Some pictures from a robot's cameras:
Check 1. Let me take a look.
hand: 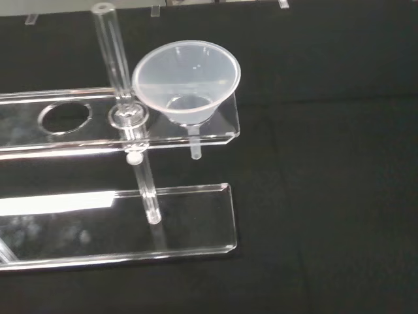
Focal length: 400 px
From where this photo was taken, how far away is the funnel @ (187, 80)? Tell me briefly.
Maybe 14.6 inches.

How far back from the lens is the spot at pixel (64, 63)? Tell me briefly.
Roughly 28.5 inches from the viewpoint.

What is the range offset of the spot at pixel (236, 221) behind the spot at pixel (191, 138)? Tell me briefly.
My estimate is 6.2 inches.

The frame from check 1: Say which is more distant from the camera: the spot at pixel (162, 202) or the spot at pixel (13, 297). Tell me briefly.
The spot at pixel (162, 202) is the farther one.

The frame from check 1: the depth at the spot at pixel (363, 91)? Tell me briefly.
Estimated at 25.8 inches.

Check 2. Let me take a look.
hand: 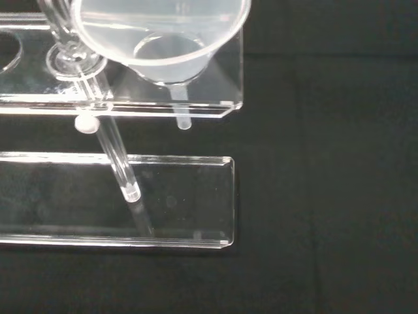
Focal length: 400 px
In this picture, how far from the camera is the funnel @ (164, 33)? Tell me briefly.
Looks like 9.4 inches.

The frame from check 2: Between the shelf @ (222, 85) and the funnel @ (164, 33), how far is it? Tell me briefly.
Just about 2.0 inches.

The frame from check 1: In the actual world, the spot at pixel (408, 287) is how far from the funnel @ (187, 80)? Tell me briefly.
About 12.8 inches apart.

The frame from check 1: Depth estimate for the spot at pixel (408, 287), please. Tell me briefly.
17.2 inches or so.

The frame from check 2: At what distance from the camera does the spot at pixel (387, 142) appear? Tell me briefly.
Depth: 16.8 inches.

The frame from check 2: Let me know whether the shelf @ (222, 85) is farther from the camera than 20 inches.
No.

